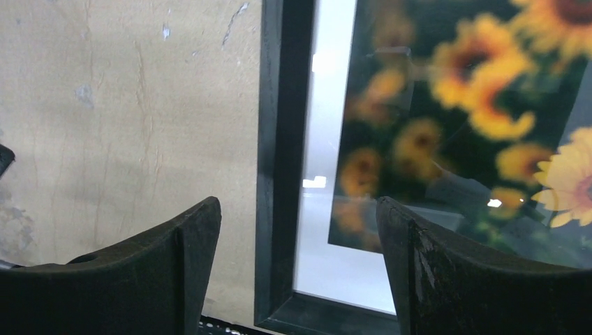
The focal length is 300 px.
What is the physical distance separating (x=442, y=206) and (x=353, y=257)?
0.212ft

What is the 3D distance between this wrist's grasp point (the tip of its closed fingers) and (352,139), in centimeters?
5.3

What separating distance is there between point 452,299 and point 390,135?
108mm

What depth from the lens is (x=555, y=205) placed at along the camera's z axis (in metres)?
0.161

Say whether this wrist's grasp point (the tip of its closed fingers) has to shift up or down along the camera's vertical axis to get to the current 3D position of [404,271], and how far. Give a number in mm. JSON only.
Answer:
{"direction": "down", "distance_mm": 21}

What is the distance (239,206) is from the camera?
0.218 m

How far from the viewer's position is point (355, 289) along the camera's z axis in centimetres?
20.8

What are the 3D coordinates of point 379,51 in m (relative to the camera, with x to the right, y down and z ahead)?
(0.041, -0.063, 0.157)

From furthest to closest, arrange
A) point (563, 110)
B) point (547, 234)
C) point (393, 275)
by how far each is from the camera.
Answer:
point (547, 234), point (563, 110), point (393, 275)

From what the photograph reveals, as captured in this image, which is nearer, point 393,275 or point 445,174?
point 393,275

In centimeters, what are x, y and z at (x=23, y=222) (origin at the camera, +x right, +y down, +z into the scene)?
(-26.1, 4.7, 28.1)

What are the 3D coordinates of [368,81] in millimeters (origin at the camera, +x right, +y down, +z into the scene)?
(36, -49, 163)

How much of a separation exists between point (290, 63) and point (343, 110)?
0.129ft

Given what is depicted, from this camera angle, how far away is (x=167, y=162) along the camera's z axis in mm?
221

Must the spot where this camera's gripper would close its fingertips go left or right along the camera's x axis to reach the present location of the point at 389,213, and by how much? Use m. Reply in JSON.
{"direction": "right", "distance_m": 0.039}

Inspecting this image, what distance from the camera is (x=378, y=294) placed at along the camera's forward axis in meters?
0.205

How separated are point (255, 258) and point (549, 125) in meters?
0.185

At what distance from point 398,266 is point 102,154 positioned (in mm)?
230

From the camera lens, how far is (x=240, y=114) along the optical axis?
196mm

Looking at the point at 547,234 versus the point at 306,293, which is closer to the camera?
the point at 547,234

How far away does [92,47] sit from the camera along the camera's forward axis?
205 mm

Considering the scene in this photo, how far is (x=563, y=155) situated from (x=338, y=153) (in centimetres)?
11.5

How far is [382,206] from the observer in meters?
0.139

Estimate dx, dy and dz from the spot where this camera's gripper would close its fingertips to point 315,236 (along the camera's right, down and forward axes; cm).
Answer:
(1.1, 2.7, 5.3)

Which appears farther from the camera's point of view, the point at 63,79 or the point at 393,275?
the point at 63,79

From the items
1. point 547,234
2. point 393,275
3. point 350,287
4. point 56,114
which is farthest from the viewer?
point 56,114

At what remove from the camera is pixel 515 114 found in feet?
0.497
